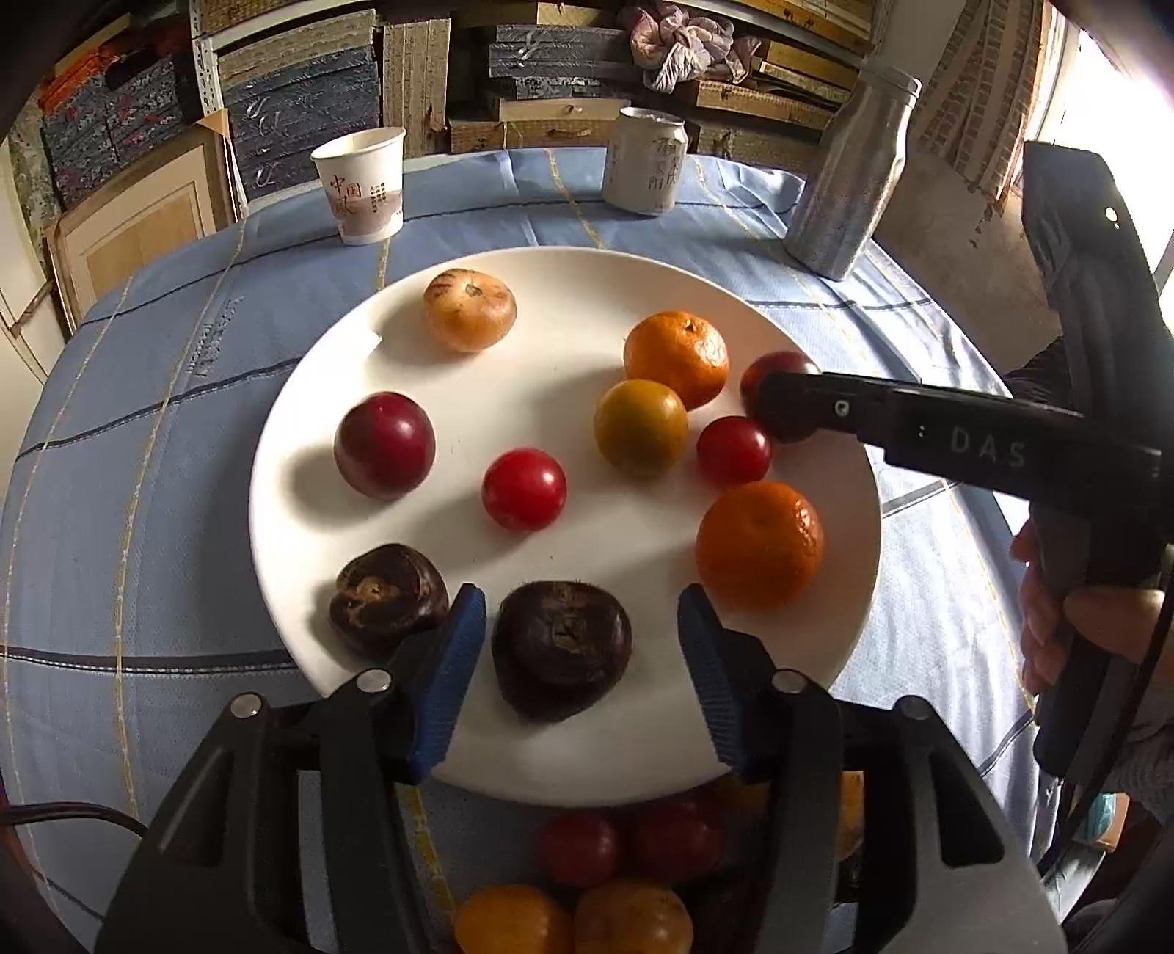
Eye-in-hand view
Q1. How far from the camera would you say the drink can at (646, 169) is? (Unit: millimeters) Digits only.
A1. 293

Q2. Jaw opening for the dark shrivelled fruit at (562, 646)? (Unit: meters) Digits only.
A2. 0.042

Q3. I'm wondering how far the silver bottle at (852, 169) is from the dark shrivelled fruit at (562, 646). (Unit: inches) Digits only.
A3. 15.1

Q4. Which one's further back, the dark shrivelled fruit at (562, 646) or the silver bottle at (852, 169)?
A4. silver bottle

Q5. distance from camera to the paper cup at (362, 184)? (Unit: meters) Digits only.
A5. 0.239

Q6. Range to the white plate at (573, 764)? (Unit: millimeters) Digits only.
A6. 113

